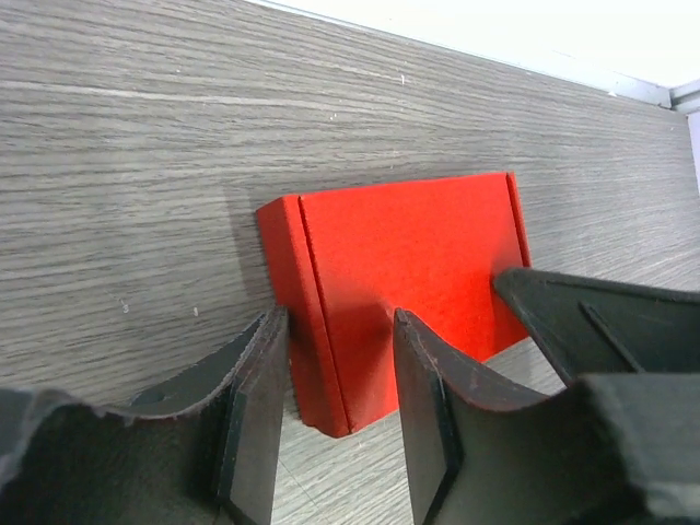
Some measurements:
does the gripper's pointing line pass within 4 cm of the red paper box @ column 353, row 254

yes

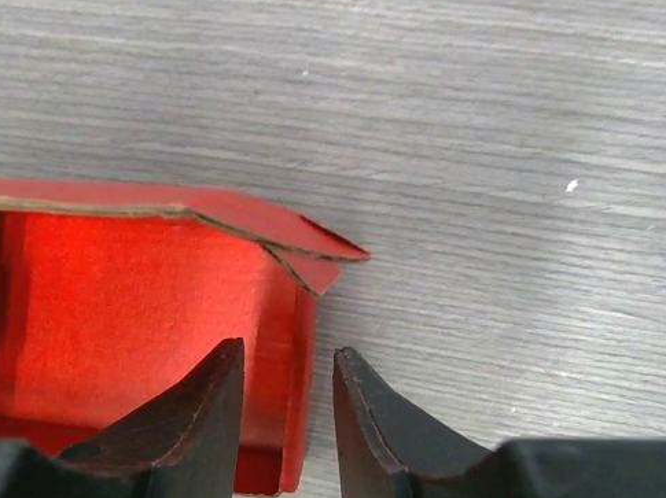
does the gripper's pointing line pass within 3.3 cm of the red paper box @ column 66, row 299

no

